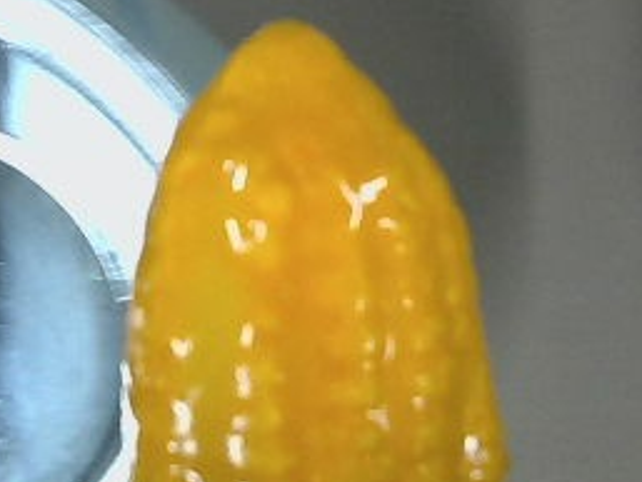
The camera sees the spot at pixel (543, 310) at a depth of 37 centimetres.
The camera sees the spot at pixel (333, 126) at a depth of 13 centimetres.
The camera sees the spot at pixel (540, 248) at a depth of 37 centimetres.
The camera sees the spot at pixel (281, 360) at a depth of 12 centimetres.
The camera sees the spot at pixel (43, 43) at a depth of 23 centimetres.
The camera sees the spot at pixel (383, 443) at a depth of 12 centimetres.
